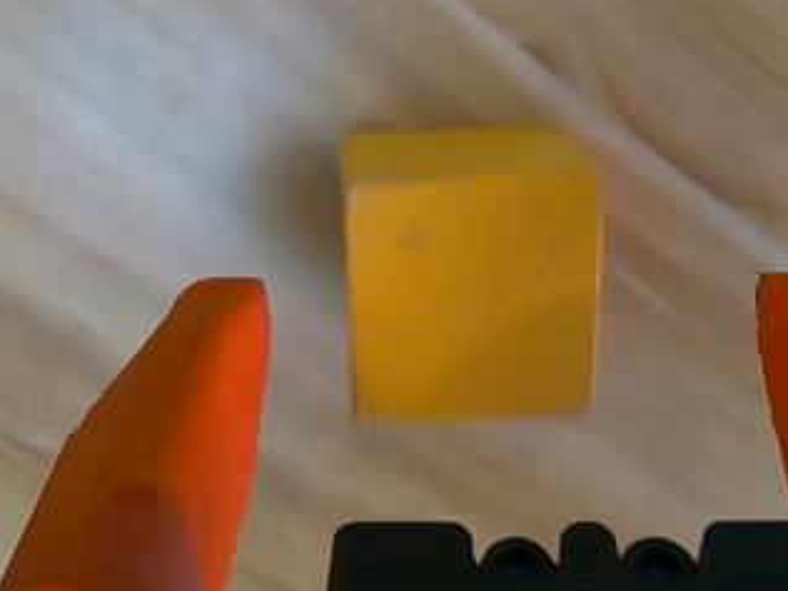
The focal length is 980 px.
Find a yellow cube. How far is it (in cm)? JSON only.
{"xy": [472, 223], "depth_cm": 14.4}
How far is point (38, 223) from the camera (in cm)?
17.8
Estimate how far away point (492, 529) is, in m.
0.209
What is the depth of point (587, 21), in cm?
17.5
